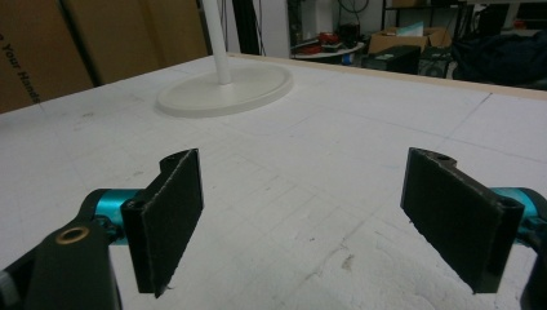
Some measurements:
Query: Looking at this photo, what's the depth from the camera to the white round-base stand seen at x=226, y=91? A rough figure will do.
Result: 40 cm.
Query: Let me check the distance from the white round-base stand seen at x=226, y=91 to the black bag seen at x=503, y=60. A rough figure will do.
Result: 92 cm.
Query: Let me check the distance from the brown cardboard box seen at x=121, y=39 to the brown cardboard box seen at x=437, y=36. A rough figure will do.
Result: 225 cm.
